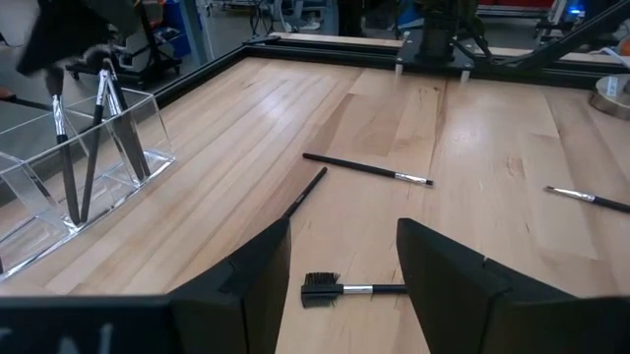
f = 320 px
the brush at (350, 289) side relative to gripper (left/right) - right
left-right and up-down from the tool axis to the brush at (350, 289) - 0.013 meters right; 0.094 meters down
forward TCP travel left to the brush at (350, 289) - 0.089 meters
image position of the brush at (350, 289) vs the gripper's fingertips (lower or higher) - lower
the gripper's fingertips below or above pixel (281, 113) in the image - below
